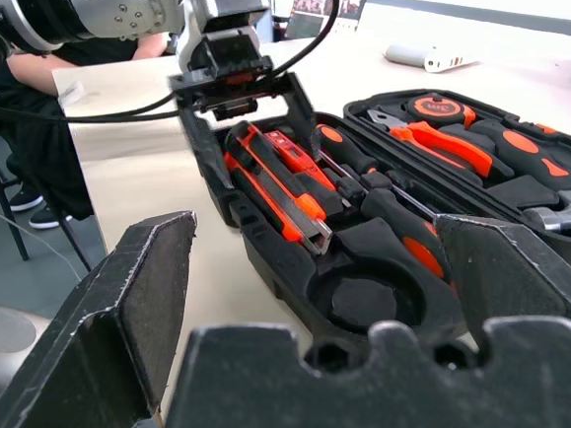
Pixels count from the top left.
Which of these two is further from the camera: the spot at x=454, y=244, the spot at x=330, y=274? the spot at x=330, y=274
Find the difference in distance from the camera, the spot at x=434, y=159 versus the spot at x=75, y=382. 9.3 inches
How far is it from the spot at x=546, y=266 over to the spot at x=75, y=382? 3.0 inches
Tell me which of the spot at x=234, y=84 and the spot at x=546, y=266 sits nearer to the lens. the spot at x=546, y=266
